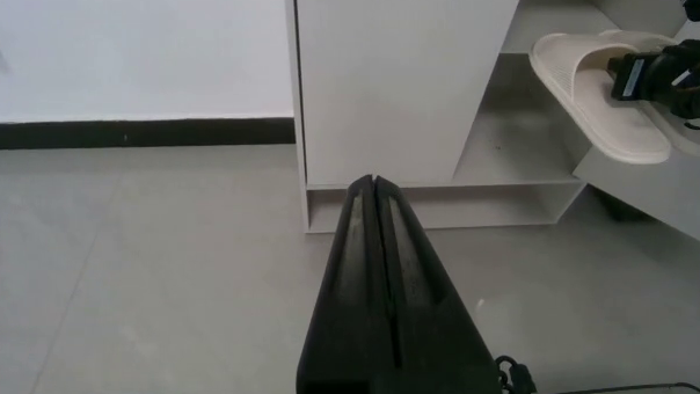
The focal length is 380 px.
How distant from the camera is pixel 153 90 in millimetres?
700

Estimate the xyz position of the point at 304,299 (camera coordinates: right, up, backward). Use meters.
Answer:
(-0.075, -0.166, -0.609)

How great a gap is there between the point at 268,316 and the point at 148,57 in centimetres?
48.9

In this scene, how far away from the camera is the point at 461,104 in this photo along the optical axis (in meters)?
0.486

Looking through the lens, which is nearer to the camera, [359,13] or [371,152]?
[359,13]

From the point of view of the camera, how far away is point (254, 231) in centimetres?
67.9

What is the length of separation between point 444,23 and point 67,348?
675 mm

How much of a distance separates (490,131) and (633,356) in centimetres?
42.6

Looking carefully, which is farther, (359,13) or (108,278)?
(108,278)

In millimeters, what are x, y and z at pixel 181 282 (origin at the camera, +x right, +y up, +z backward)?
(-279, -140, -615)

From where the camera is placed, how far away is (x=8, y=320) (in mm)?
566

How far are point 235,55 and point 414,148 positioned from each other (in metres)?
0.368

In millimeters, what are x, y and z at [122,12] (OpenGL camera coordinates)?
(-363, 294, -596)

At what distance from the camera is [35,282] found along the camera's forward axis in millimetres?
602

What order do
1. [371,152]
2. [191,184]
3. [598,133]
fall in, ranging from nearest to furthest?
[598,133] → [371,152] → [191,184]

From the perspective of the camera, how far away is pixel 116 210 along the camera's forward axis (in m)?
0.690

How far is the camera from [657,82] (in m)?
0.330

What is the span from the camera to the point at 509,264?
0.677 m

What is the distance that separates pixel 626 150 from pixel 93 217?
79.5 centimetres

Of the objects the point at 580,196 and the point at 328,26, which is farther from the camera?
the point at 580,196

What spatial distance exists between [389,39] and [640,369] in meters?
0.620

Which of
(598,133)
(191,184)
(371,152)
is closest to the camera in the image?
(598,133)

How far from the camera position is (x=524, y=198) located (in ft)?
2.420
